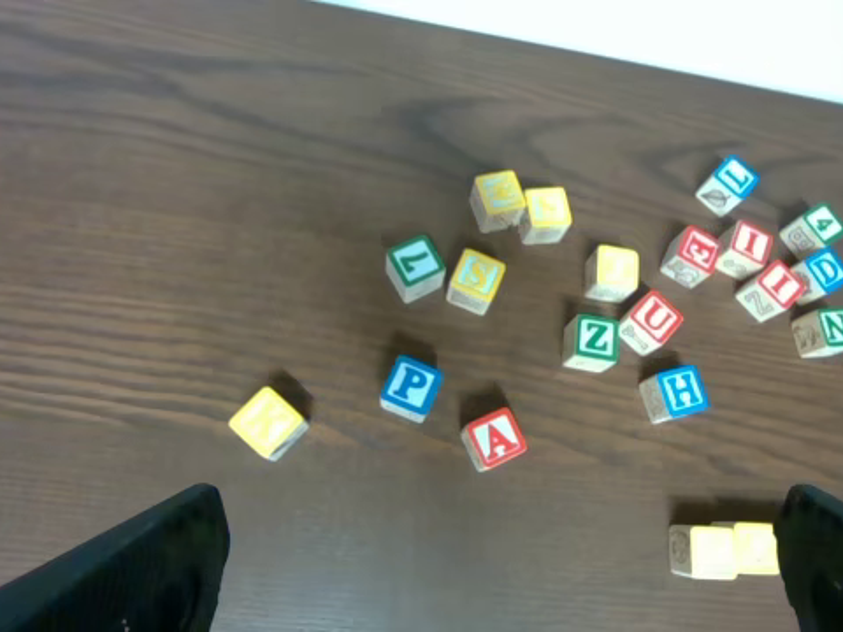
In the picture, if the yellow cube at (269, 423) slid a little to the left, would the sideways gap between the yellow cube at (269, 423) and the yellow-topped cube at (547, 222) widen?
yes
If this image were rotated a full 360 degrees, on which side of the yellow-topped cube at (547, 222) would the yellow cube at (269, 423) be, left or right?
left
